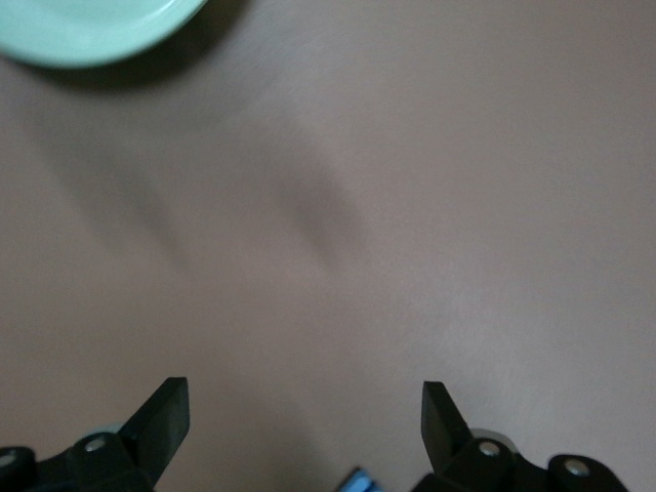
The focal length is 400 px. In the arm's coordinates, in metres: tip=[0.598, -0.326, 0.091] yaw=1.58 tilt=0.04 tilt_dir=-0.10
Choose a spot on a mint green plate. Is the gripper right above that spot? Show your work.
Mint green plate: pixel (48, 33)
Spot straight below the gripper: (316, 327)
Error right in the image ≈ -0.144 m
Error up in the image ≈ 0.178 m
Image right, in the arm's axes = (cos(yaw), sin(yaw)) = (cos(1.58), sin(1.58)) = (-0.009, 1.000)
Image up, in the arm's axes = (-sin(yaw), cos(yaw)) = (-1.000, -0.009)
Move = error right * image right + error up * image up = -0.144 * (-0.009, 1.000) + 0.178 * (-1.000, -0.009) = (-0.177, -0.146) m
New position = tip + move = (0.598, -0.326) + (-0.177, -0.146) = (0.421, -0.472) m
Length of the move = sqrt((-0.177)^2 + (-0.146)^2) = 0.229 m
Lined up (within 0.02 m)? 0.229 >= 0.02, so no
